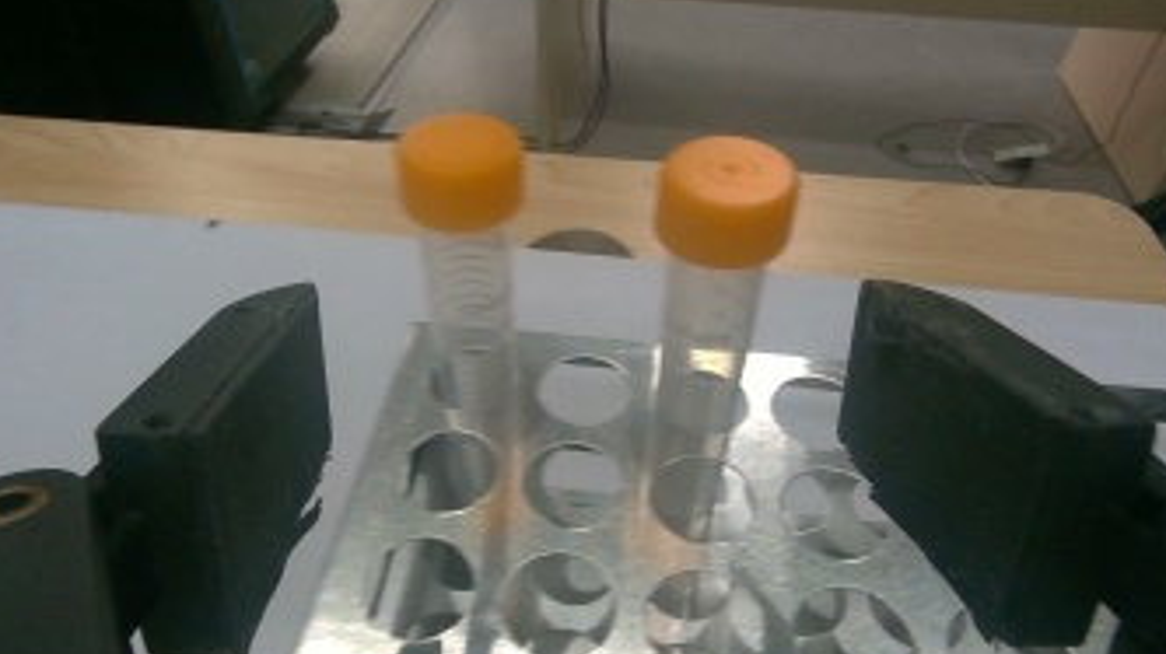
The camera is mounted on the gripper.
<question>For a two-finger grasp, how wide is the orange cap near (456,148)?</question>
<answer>19 millimetres.</answer>
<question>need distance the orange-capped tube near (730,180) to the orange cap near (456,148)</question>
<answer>43 millimetres.</answer>
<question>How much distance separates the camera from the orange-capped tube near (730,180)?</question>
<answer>113 millimetres.</answer>
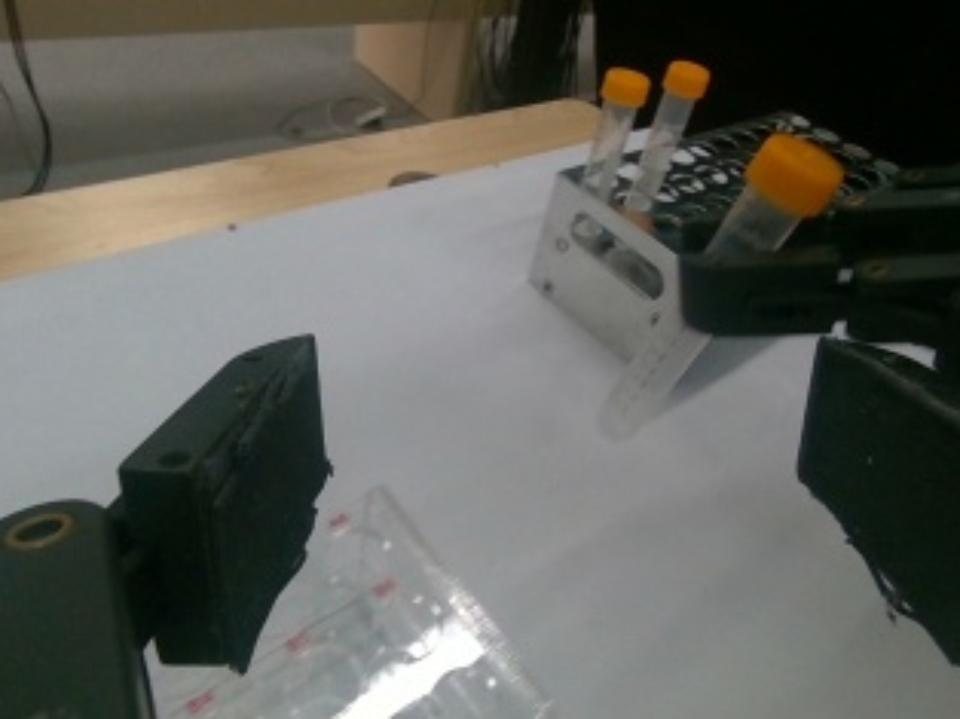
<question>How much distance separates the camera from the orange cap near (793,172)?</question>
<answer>157 millimetres.</answer>
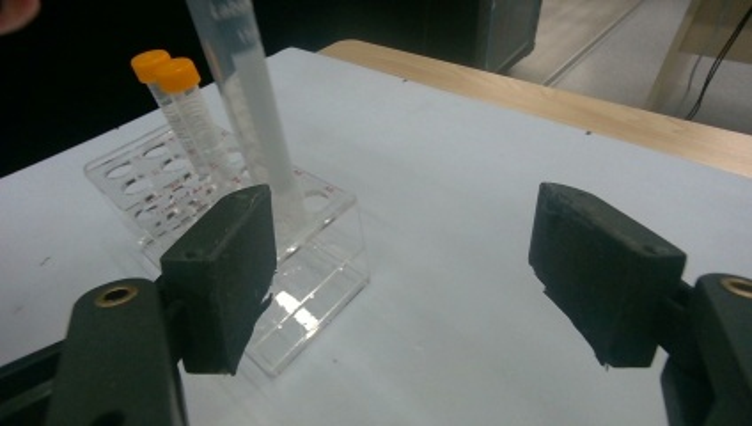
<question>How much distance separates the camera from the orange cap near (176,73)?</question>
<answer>202 millimetres.</answer>
